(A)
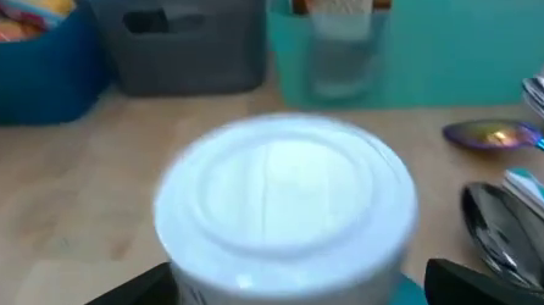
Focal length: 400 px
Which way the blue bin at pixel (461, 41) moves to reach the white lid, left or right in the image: left.
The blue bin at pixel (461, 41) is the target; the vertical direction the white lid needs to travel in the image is up.
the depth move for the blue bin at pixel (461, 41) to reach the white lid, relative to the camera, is closer
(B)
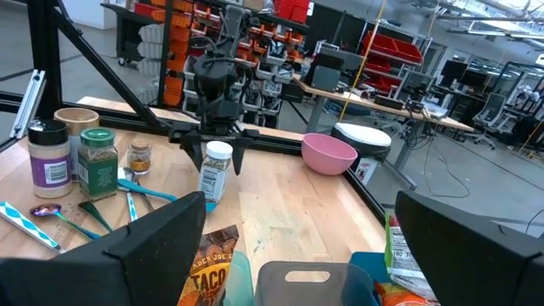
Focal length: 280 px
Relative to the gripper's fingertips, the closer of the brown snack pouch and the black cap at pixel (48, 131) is the brown snack pouch.
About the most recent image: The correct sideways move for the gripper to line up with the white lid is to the left.
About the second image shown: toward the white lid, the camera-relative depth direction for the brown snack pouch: farther
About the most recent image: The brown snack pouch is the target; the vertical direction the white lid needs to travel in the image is down.
